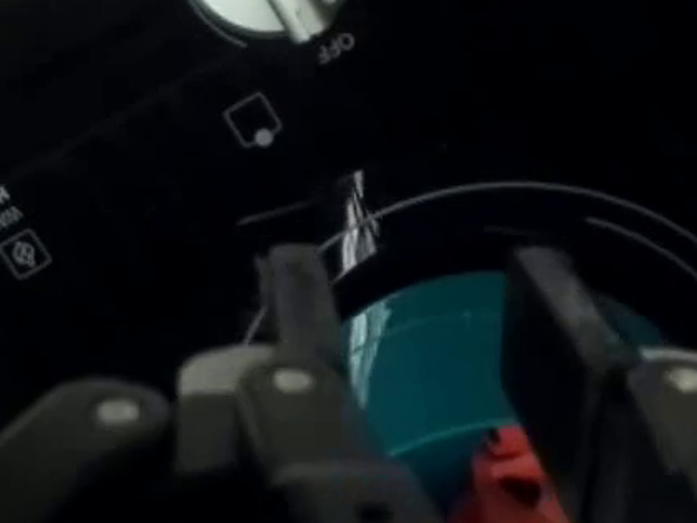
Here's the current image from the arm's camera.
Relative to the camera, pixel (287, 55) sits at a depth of 281 millimetres.
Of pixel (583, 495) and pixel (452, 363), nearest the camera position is pixel (583, 495).
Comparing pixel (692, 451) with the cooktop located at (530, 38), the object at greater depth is the cooktop located at (530, 38).
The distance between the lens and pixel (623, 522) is 137 millimetres.
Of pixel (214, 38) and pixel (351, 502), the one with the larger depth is pixel (214, 38).
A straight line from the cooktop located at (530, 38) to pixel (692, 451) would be 177 millimetres long.
